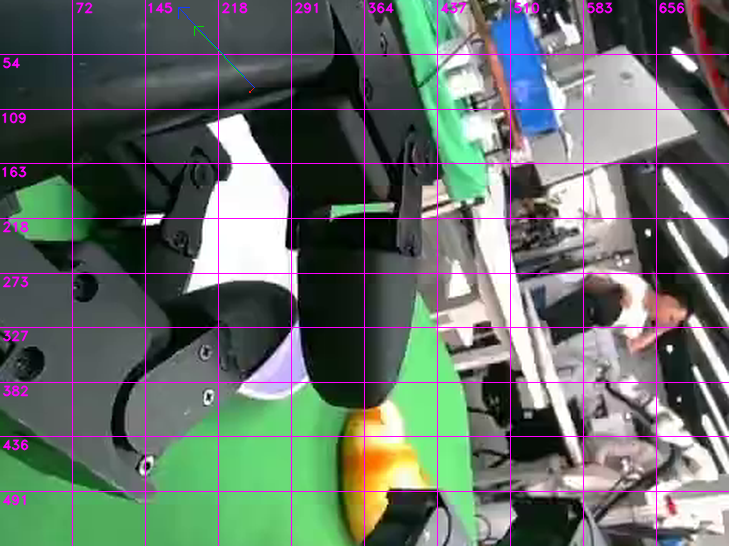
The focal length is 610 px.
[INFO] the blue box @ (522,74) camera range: 117.2 cm.
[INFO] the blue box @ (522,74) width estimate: 7.9 cm.
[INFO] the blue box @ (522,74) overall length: 25.1 cm.
